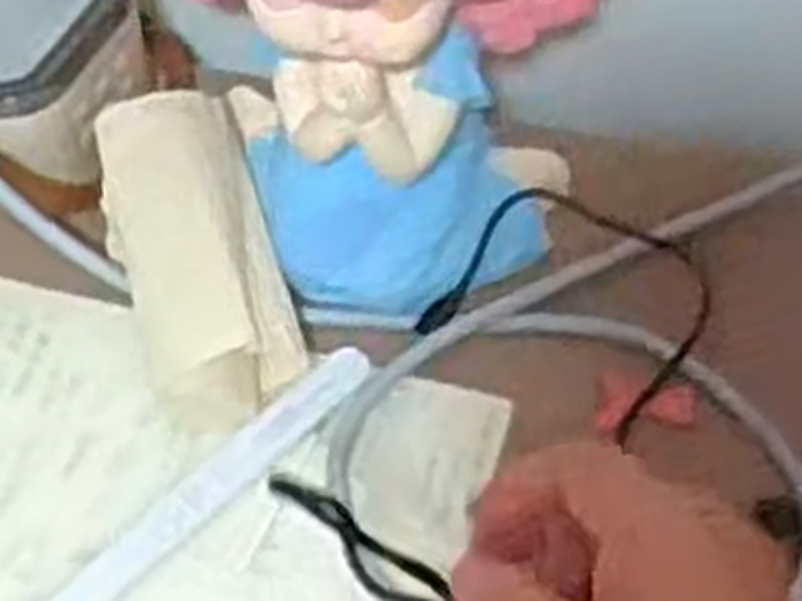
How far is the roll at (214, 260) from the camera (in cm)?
60.5
